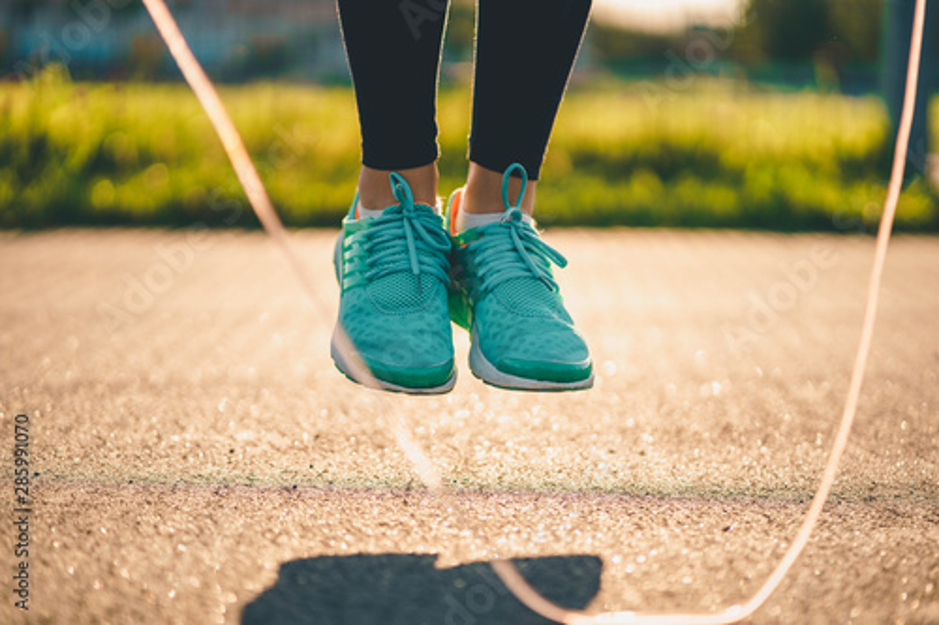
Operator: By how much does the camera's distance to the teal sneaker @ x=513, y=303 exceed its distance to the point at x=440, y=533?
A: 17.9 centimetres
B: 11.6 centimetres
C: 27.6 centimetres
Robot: A
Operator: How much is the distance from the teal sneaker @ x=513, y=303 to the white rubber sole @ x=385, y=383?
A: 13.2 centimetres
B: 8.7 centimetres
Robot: A
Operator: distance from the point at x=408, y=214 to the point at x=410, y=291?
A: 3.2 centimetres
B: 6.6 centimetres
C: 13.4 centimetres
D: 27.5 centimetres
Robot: B
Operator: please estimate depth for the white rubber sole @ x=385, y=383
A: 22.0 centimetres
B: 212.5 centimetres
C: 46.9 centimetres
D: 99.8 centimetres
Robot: D
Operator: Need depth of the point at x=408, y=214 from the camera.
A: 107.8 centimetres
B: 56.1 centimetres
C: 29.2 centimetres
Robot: A
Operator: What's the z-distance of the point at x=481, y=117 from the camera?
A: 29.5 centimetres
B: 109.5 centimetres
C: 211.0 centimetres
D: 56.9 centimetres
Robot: B
